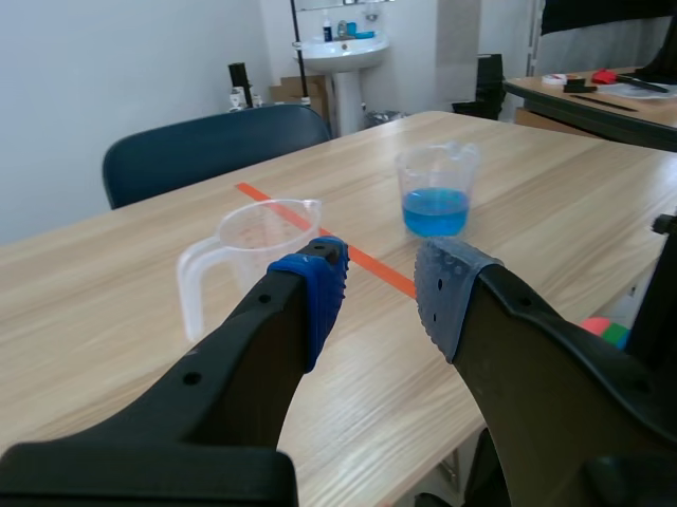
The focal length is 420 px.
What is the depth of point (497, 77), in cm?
240.7
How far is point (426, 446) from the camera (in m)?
0.27
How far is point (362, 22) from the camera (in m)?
2.49
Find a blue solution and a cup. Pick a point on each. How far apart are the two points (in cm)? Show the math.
Blue solution: pixel (436, 211), depth: about 46.2 cm
Cup: pixel (436, 173), depth: about 43.4 cm
Gap across the image: about 3.7 cm
Depth gap = 46.2 - 43.4 = 2.8 cm
Distance = sqrt(gap across the image^2 + depth gap^2) = sqrt(3.7^2 + 2.8^2) = 4.6 cm
